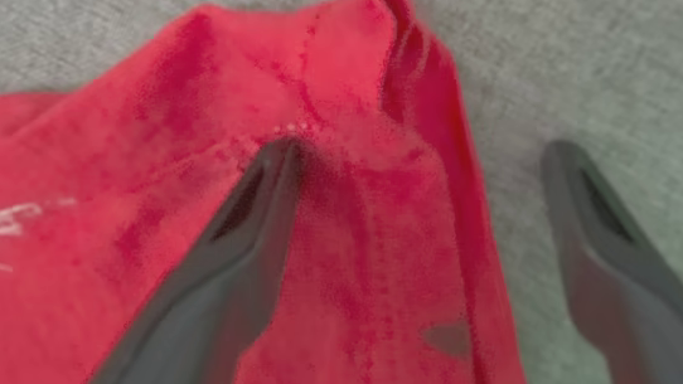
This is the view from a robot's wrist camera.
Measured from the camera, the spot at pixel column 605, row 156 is 9.3 cm away.
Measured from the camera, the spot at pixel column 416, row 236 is 10.0 cm away.
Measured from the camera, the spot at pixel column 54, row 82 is 10.9 cm away.
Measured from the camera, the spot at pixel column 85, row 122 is 10.6 cm away.
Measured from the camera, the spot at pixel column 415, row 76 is 9.5 cm away.
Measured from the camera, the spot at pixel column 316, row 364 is 10.8 cm away.
